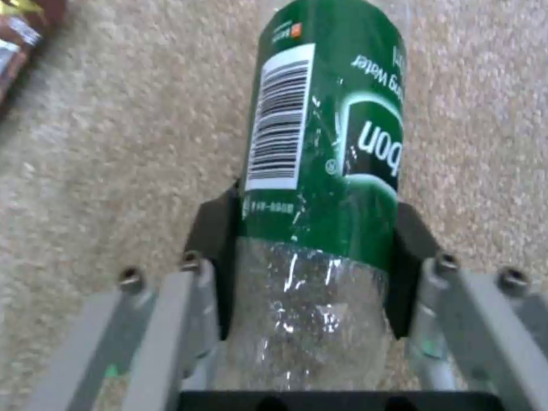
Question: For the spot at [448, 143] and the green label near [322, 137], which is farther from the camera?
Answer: spot at [448, 143]

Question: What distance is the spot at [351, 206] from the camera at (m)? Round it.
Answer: 0.09

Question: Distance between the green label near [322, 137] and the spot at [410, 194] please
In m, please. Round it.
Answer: 0.07

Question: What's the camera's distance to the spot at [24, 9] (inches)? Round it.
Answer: 5

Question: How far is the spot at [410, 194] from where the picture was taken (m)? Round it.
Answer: 0.14

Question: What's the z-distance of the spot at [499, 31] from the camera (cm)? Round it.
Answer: 16

